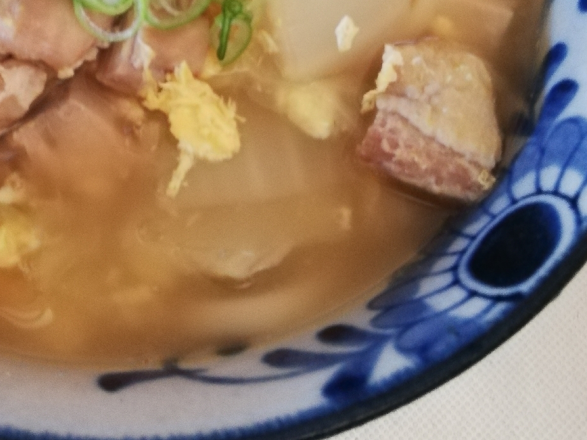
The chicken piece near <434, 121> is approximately 2.6 centimetres in width.
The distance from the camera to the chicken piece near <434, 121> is 24.7 centimetres.
